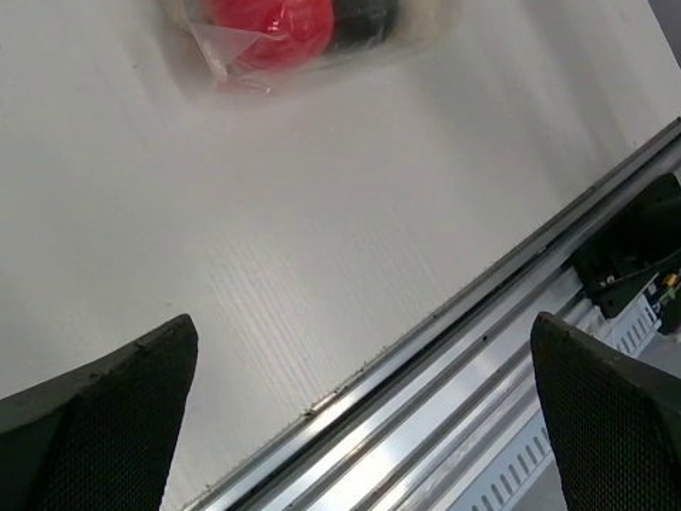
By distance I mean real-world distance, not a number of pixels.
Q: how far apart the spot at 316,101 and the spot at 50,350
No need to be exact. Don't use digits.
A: Nine inches
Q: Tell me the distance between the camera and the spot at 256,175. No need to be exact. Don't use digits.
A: Fourteen inches
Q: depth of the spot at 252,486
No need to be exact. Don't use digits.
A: Thirteen inches
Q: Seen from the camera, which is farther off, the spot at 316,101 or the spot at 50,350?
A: The spot at 316,101
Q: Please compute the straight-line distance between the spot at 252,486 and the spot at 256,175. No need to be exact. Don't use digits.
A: Seven inches
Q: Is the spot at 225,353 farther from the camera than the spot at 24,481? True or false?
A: True
